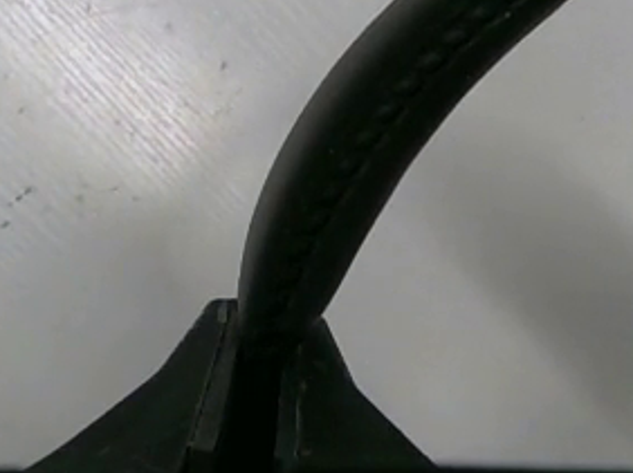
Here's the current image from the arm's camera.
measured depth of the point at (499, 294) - 0.36 meters.
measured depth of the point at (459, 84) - 0.11 meters.
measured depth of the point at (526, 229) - 0.36 meters.
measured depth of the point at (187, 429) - 0.09 meters.
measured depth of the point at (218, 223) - 0.34 meters.
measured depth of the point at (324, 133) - 0.11 meters.
